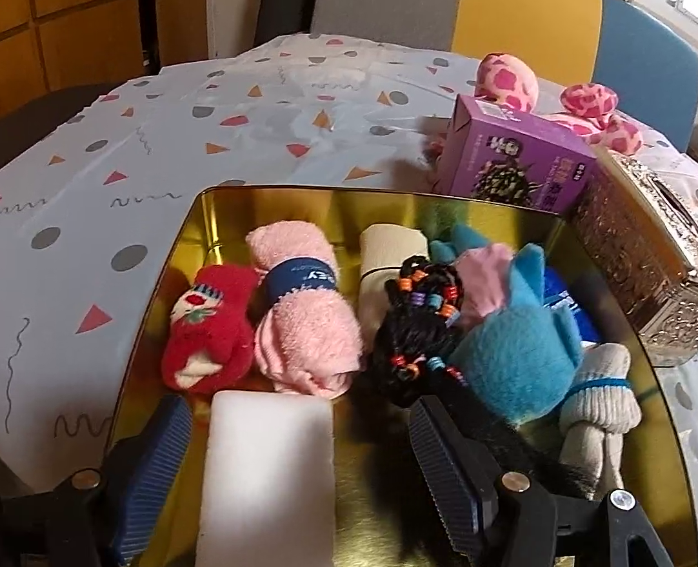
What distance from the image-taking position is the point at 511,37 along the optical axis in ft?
2.60

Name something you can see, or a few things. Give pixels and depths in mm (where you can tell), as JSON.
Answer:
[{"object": "white sponge block", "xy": [268, 493], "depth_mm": 145}, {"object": "red sock", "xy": [209, 338], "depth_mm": 174}, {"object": "purple carton", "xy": [516, 161], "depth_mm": 280}, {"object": "blue plush", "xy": [516, 355], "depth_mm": 173}, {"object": "gold tray", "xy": [651, 477]}, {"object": "pink rolled towel", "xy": [306, 326], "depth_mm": 191}]

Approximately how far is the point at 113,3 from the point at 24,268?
94.3cm

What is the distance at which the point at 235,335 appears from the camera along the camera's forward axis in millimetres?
182

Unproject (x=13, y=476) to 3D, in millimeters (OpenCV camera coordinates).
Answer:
(-184, 109, 142)

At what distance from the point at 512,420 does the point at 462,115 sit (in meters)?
0.23

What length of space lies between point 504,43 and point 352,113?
63.9cm

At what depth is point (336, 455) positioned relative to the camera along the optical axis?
0.612ft

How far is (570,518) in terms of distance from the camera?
6.6cm

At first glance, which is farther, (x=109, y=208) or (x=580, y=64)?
(x=580, y=64)

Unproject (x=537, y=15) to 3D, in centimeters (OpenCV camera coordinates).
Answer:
(49.3, -66.0, 74.1)

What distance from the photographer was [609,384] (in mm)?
178

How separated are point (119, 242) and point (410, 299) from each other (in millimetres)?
232

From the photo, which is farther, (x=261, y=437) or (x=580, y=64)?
(x=580, y=64)

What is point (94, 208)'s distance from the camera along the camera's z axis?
0.31 m

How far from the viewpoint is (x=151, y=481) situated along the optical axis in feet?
0.24

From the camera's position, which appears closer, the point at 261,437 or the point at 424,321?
the point at 261,437

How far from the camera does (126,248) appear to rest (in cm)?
27.5
